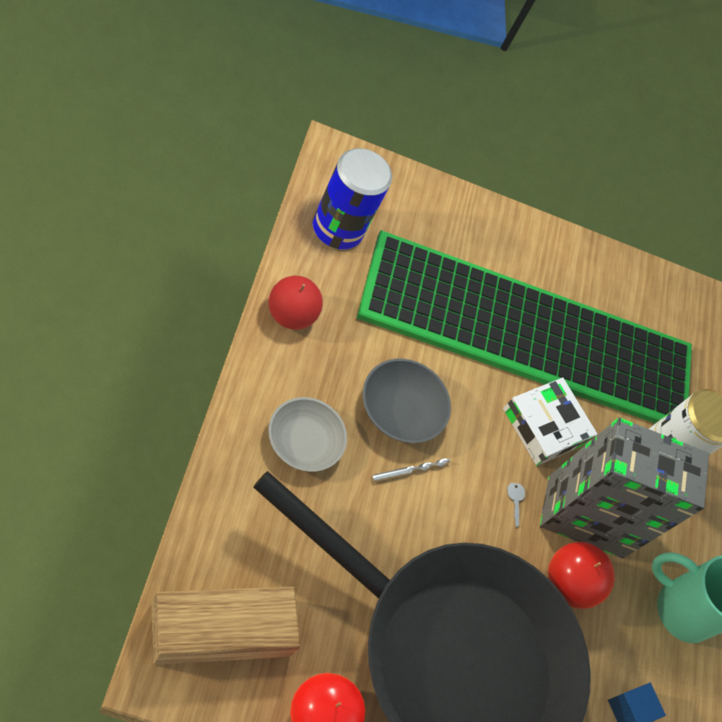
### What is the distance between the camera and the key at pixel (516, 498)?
Its depth is about 1.22 metres.

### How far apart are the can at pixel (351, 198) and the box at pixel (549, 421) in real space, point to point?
~0.34 metres

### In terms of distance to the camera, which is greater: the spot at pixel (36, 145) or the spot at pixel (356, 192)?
The spot at pixel (36, 145) is further.

